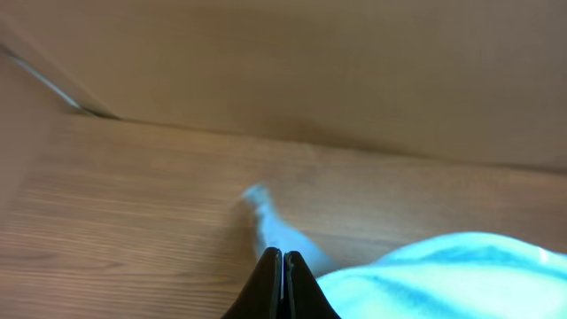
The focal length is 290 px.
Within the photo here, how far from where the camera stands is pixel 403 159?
0.539 metres

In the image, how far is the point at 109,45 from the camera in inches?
13.78

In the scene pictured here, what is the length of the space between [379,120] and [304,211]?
19.2 centimetres

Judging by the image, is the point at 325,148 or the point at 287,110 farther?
the point at 325,148

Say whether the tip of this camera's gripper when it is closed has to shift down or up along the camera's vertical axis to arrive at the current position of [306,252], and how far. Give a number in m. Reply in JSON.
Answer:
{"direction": "down", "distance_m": 0.114}

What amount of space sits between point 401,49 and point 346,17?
7.2 cm

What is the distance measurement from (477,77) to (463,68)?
0.087 ft

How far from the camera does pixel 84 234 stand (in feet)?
1.525

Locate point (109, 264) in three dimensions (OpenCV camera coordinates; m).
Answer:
(-0.274, 0.163, 0.446)

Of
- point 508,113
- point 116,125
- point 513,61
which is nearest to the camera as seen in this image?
point 513,61

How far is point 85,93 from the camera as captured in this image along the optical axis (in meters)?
0.474

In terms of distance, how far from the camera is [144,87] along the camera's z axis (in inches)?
16.90

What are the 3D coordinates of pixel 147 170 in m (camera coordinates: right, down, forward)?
(-0.247, 0.018, 0.516)

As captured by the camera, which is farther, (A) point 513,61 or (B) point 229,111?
(B) point 229,111

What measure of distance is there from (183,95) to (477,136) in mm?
459

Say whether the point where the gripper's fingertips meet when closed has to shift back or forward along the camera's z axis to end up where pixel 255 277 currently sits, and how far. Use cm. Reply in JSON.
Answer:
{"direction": "back", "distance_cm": 2.3}

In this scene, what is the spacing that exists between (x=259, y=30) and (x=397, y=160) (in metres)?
0.363

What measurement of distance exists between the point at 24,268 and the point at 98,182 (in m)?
0.162

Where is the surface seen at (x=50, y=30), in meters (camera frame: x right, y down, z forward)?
(-0.276, -0.154, 0.337)

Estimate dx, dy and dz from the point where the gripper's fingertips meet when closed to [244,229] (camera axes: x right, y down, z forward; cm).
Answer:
(-6.4, 8.1, 38.0)

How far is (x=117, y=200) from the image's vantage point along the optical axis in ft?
1.608

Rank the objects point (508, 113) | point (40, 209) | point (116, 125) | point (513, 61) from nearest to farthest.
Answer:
point (513, 61) < point (508, 113) < point (40, 209) < point (116, 125)

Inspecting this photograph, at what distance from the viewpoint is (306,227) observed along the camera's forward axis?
479mm

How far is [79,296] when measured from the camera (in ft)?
1.397

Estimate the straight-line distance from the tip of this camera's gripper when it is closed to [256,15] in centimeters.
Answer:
25.5

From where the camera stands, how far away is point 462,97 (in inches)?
14.08

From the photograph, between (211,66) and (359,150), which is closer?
(211,66)
